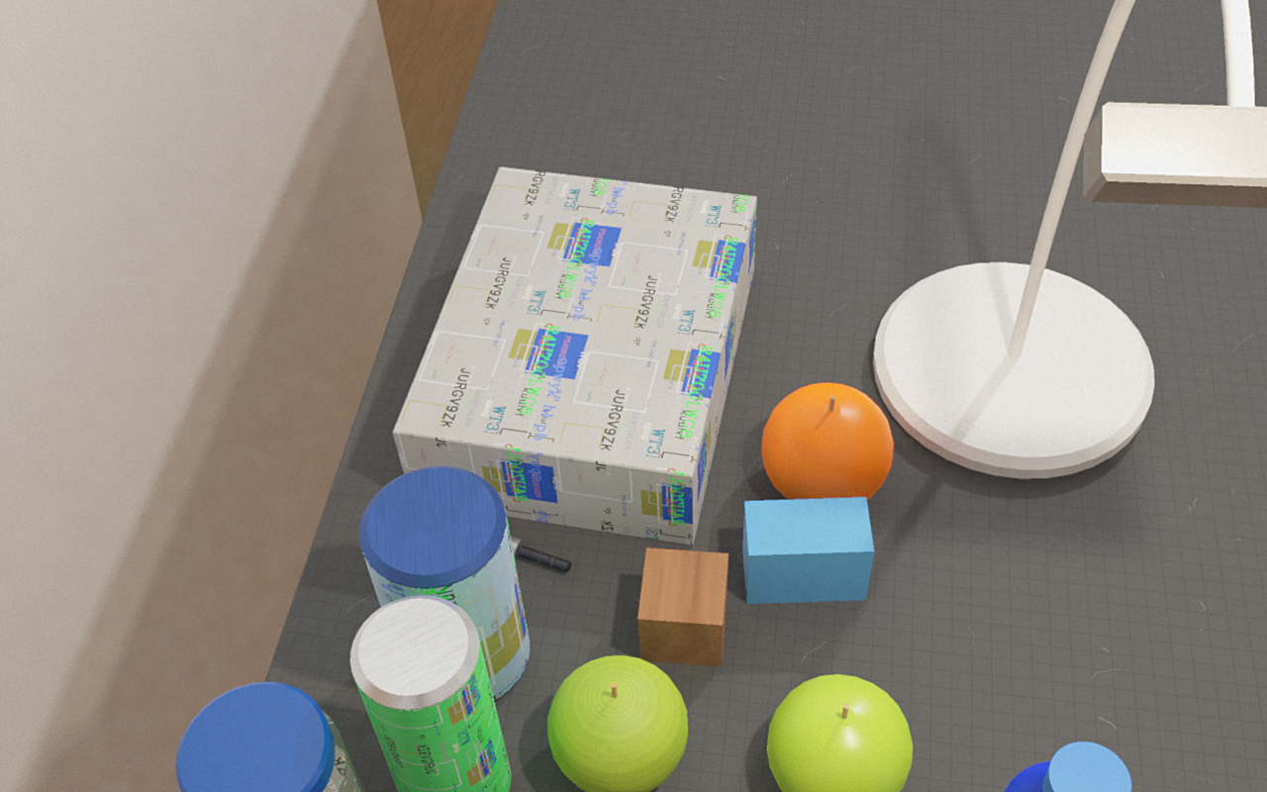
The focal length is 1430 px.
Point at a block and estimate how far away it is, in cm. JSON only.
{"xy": [807, 550], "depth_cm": 71.1}
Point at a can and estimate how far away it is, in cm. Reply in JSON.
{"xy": [431, 697], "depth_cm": 57.2}
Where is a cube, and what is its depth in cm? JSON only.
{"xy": [683, 607], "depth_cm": 69.9}
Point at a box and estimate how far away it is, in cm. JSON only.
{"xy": [587, 350], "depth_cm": 77.8}
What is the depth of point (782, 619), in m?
0.740
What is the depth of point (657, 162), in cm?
96.9
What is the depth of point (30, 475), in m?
1.141
